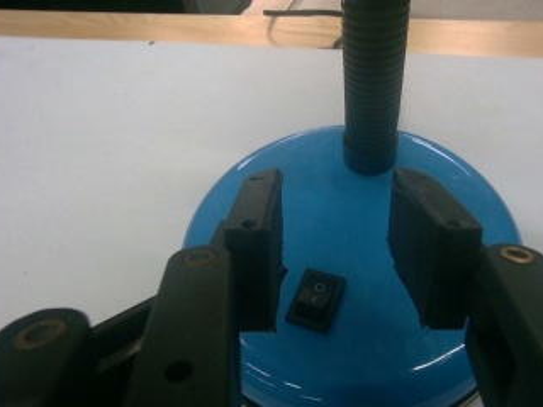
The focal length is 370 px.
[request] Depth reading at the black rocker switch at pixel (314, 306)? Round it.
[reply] 0.13 meters.
